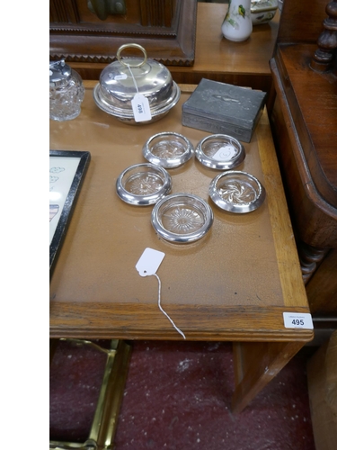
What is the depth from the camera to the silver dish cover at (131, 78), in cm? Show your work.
Edges: (104, 67), (166, 112)
True size across the line of sight ≈ 21.5 cm
Apparent size = √((166 - 104)² + (112 - 67)²) = 77 px
Focal length ≈ 340 px
Distance from the camera = focal length · true size / apparent size = 340 · 21.5 / 77 = 94.9 cm
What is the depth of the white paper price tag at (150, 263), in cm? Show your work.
Edges: (156, 249), (141, 276)
True size across the line of sight ≈ 6.3 cm
Apparent size = √((156 - 141)² + (276 - 249)²) = 31 px
Distance from the camera = focal length · true size / apparent size = 340 · 6.3 / 31 = 69.1 cm
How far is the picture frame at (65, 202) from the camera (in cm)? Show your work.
Edges: (51, 150), (51, 274)
True size across the line of sight ≈ 29.8 cm
Apparent size = 274 - 150 = 124 px
Distance from the camera = focal length · true size / apparent size = 340 · 29.8 / 124 = 81.7 cm
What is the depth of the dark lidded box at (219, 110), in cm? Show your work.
Edges: (183, 103), (256, 123)
True size across the line of sight ≈ 21.7 cm
Apparent size = √((256 - 183)² + (123 - 103)²) = 76 px
Distance from the camera = focal length · true size / apparent size = 340 · 21.7 / 76 = 97.1 cm
